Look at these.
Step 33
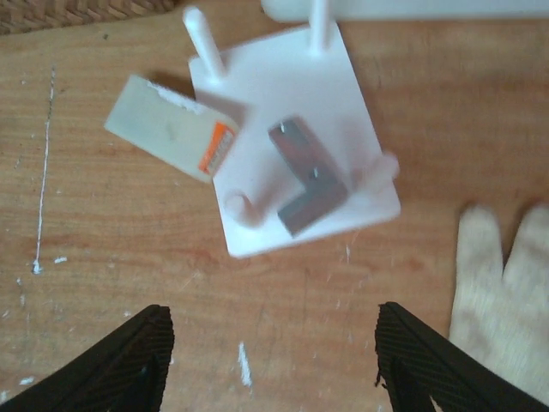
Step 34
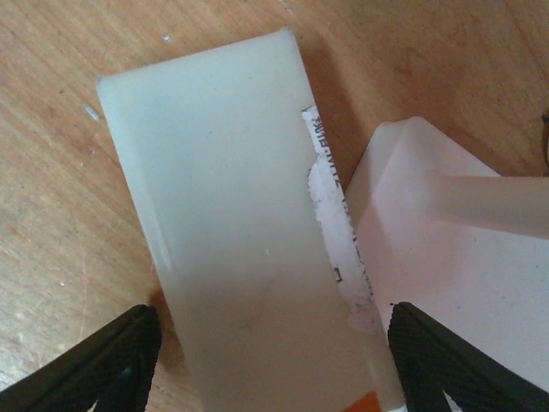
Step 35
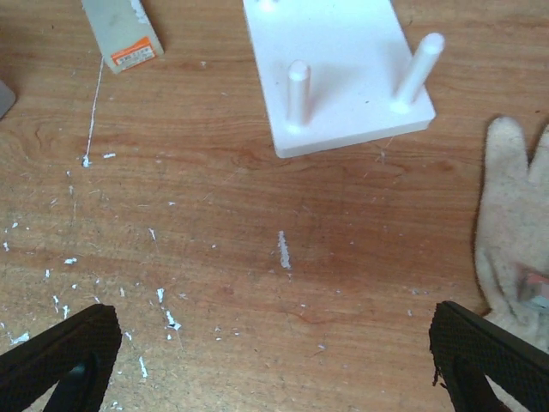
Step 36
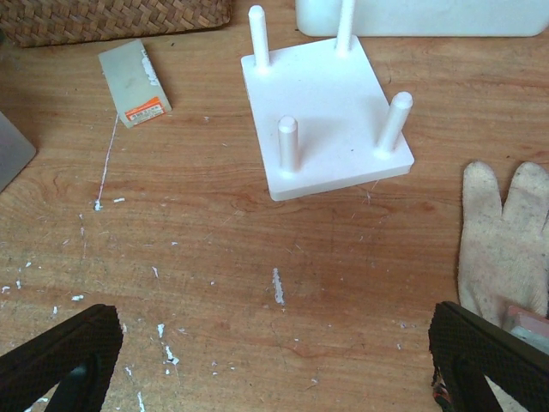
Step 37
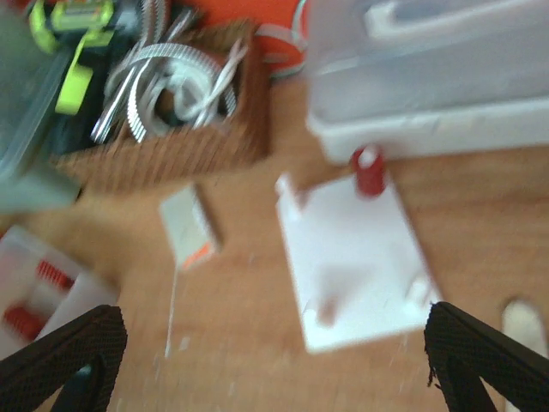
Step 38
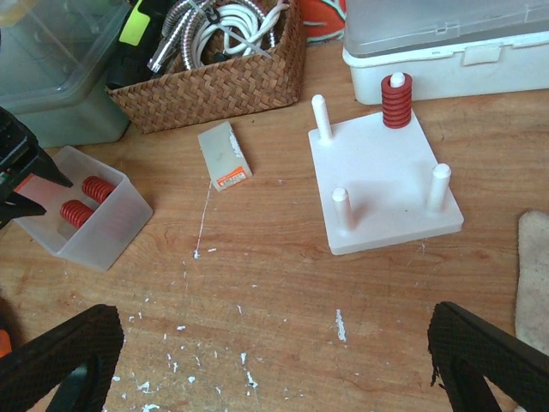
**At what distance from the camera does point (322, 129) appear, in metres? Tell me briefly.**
It's 0.370 meters away.

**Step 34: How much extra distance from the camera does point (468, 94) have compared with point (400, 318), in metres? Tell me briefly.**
0.047 meters behind.

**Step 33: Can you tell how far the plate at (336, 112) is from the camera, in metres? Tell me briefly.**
0.241 meters or so.

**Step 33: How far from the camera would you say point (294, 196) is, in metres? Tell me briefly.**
Around 0.230 meters.

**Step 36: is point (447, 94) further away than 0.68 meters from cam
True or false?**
false

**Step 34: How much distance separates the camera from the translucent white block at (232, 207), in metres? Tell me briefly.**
Looks like 0.077 meters.

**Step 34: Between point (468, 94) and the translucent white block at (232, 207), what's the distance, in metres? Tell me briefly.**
Around 0.105 meters.

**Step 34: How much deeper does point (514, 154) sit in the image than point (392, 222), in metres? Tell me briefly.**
Roughly 0.033 meters farther from the camera.

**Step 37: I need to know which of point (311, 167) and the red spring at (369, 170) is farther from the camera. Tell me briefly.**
Farther: point (311, 167)

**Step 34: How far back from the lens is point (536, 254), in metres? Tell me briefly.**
Its depth is about 0.123 meters.

